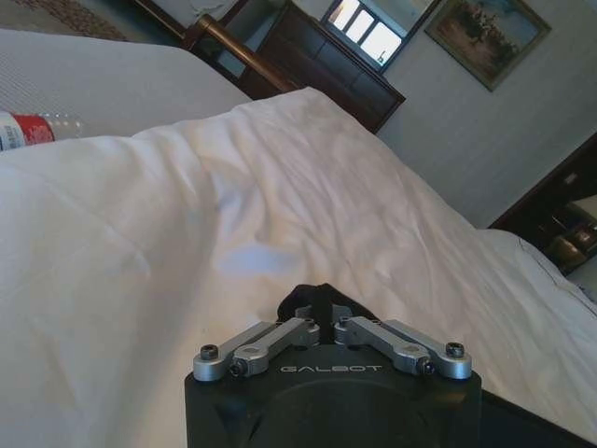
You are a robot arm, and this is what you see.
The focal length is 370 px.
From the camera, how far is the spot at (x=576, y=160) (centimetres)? 323.2 centimetres or so.
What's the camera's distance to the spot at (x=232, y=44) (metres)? 1.495 metres.
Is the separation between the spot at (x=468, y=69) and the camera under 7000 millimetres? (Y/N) Y
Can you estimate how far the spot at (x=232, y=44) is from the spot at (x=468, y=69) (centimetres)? 247.7 centimetres or so.
